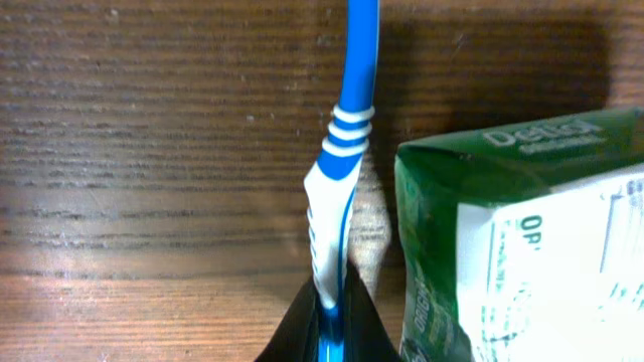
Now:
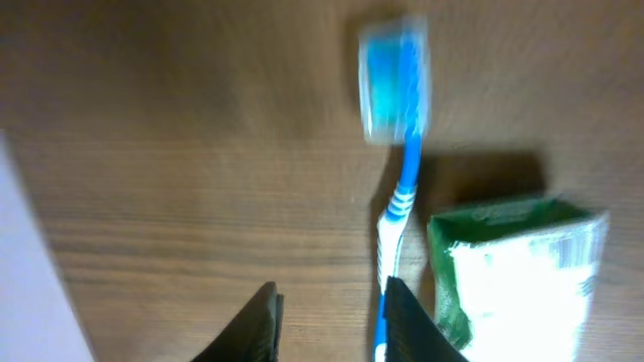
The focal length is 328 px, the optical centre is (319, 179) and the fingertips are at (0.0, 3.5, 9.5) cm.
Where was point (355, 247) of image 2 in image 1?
[261, 212]
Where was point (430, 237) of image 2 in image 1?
[399, 188]
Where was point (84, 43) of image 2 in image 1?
out of view
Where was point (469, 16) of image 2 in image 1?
out of view
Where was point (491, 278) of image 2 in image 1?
[534, 267]
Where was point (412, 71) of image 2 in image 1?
out of view
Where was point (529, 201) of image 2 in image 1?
[591, 113]
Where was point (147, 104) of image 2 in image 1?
out of view
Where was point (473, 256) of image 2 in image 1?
[500, 224]
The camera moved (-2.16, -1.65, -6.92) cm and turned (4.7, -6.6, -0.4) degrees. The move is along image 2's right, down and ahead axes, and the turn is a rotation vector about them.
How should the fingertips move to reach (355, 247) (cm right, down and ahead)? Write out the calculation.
Match in image 1: (261, 212)
Lens distortion: small
Without the rotation = (261, 212) rotated by (-4.7, 6.6, 0.4) degrees = (299, 239)
Shift in x = 299 - 355 = -56 px
Pixels from centre = 299 - 319 = -20 px
Depth = (focal length × move right - pixels from centre × move ahead) / shift = (328 × (-2.16) - (-20) × (-6.92)) / (-56) = (-708.48 - 138.4) / (-56) = -846.88 / (-56) = 15.1 cm
Right of the camera = (x - centre x) × depth / focal length = (355 - 319) × 15.1 / 328 = 1.7 cm
Down from the camera = (y - centre y) × depth / focal length = (247 - 179) × 15.1 / 328 = 3.1 cm
Offset = (right, down, depth) - fingertips = (1.7, 3.1, 15.1) - (0.0, 3.5, 9.5) = (1.7, -0.4, 5.6) cm
Between the fingers? no
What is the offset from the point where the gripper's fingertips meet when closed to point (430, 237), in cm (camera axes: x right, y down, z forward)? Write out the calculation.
Match in image 1: (399, 188)
Lens distortion: small
Without the rotation = (399, 188) rotated by (-4.7, 6.6, 0.4) degrees = (441, 217)
Shift in y = 217 - 237 = -20 px
Pixels from centre = 217 - 179 = 38 px
Depth = (focal length × move down - pixels from centre × move ahead) / shift = (328 × (-1.65) - 38 × (-6.92)) / (-20) = (-541.2 - (-262.96)) / (-20) = -278.24 / (-20) = 13.9 cm
Right of the camera = (x - centre x) × depth / focal length = (430 - 319) × 13.9 / 328 = 4.7 cm
Down from the camera = (y - centre y) × depth / focal length = (237 - 179) × 13.9 / 328 = 2.5 cm
Offset = (right, down, depth) - fingertips = (4.7, 2.5, 13.9) - (0.0, 3.5, 9.5) = (4.7, -1.0, 4.4) cm
Between the fingers? no
